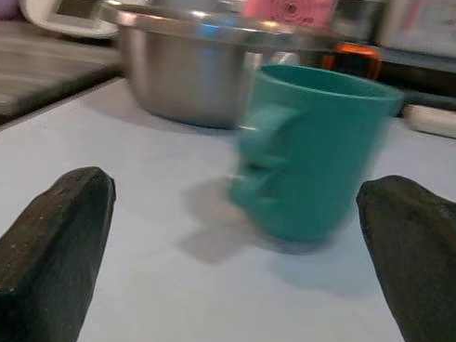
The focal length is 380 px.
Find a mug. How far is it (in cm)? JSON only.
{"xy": [314, 121], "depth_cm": 18.9}
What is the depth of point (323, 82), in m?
0.250
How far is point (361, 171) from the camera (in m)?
0.212
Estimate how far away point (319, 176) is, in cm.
20.2
